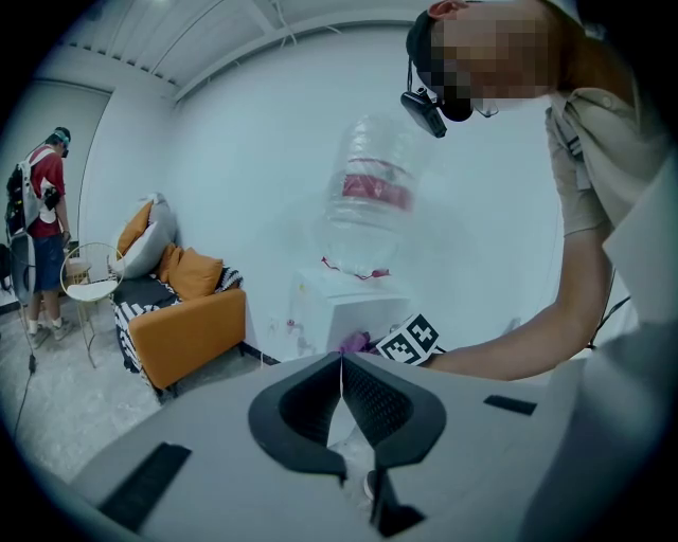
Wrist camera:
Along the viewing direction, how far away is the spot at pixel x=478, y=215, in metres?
Its depth is about 0.571 metres.

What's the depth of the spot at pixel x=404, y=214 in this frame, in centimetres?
It's 39.1 centimetres away.

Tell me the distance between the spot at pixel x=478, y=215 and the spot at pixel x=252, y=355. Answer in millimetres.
They're about 1686 millimetres apart.

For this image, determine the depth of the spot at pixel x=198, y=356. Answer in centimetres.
It's roughly 67.8 centimetres from the lens.

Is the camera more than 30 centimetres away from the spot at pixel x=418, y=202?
Yes.

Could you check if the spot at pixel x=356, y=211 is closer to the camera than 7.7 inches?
No.

